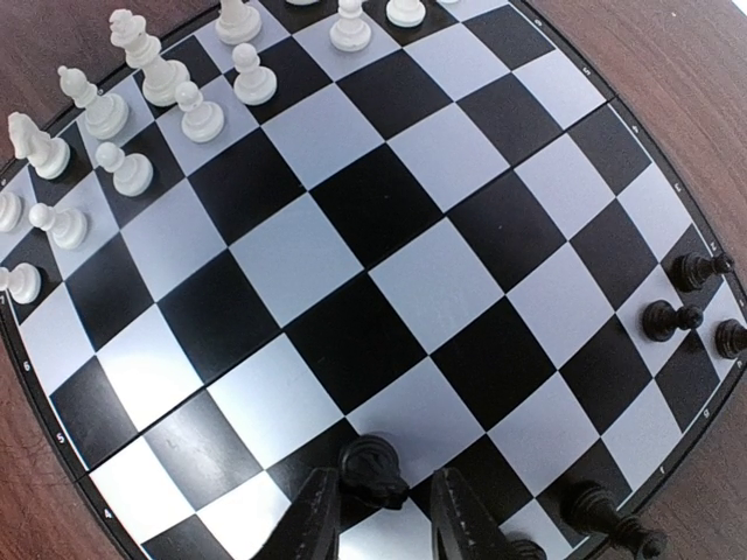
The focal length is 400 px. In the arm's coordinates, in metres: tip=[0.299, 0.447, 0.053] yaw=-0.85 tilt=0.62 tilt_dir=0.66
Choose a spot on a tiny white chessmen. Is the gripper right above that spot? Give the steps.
Tiny white chessmen: at (255, 84)
Where the gripper would land: (383, 476)
Offset right in the image ≈ -0.043 m
Offset up in the image ≈ 0.127 m
Image right, in the arm's axes = (cos(yaw), sin(yaw)) = (cos(-0.85), sin(-0.85)) = (0.660, -0.751)
Image up, in the arm's axes = (-sin(yaw), cos(yaw)) = (0.751, 0.660)
Move = offset right * image right + offset up * image up = -0.043 * (0.660, -0.751) + 0.127 * (0.751, 0.660) = (0.067, 0.116) m
Target = tip + move = (0.299, 0.447) + (0.067, 0.116) = (0.366, 0.563) m
Length of the move = sqrt(0.067^2 + 0.116^2) = 0.134 m
Lined up (within 0.02 m)? 0.134 >= 0.02, so no
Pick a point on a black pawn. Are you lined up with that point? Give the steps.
Black pawn: at (662, 320)
Where the gripper would land: (383, 476)
Offset right in the image ≈ 0.102 m
Offset up in the image ≈ 0.042 m
Image right, in the arm's axes = (cos(yaw), sin(yaw)) = (cos(-0.85), sin(-0.85)) = (0.660, -0.751)
Image up, in the arm's axes = (-sin(yaw), cos(yaw)) = (0.751, 0.660)
Move = offset right * image right + offset up * image up = 0.102 * (0.660, -0.751) + 0.042 * (0.751, 0.660) = (0.099, -0.049) m
Target = tip + move = (0.299, 0.447) + (0.099, -0.049) = (0.398, 0.398) m
Length of the move = sqrt(0.099^2 + (-0.049)^2) = 0.110 m
Lined up (within 0.02 m)? 0.110 >= 0.02, so no
